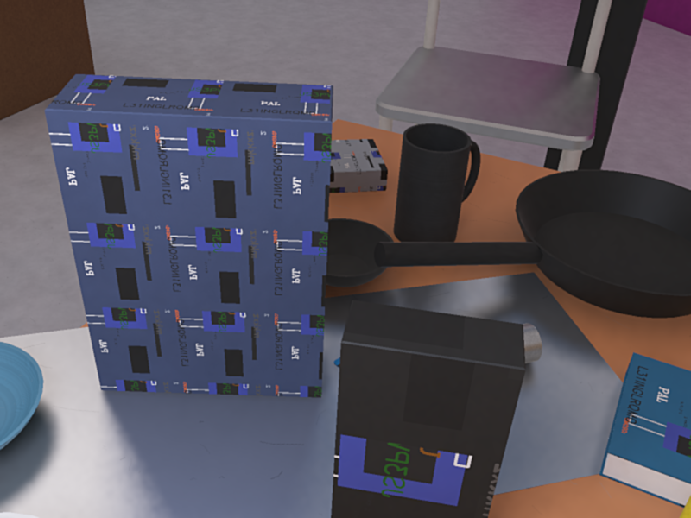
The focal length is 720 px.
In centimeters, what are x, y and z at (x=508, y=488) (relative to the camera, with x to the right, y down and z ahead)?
(11.6, 16.3, 51.2)

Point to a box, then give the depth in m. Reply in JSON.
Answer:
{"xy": [422, 412], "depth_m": 0.393}

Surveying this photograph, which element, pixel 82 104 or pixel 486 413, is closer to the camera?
pixel 486 413

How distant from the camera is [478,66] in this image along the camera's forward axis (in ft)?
5.474

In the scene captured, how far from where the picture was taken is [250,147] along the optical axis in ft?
1.479

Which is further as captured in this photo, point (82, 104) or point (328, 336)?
point (328, 336)

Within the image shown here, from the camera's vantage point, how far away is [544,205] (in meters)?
0.810

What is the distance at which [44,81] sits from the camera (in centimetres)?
249.8

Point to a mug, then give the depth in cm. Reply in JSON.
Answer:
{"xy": [434, 182], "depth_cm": 71.5}

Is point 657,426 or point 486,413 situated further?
point 657,426

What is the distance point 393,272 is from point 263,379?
0.695ft

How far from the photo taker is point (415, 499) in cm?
43.4

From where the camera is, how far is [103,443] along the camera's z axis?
52.8cm

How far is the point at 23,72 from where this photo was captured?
240.6 cm

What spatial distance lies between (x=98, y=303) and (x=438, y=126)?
0.397 meters

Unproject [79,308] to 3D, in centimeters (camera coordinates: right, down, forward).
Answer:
(-59.0, 11.0, 160.1)

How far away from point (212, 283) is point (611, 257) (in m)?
0.449

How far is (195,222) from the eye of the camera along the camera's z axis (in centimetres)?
48.2

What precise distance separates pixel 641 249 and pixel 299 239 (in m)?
0.450
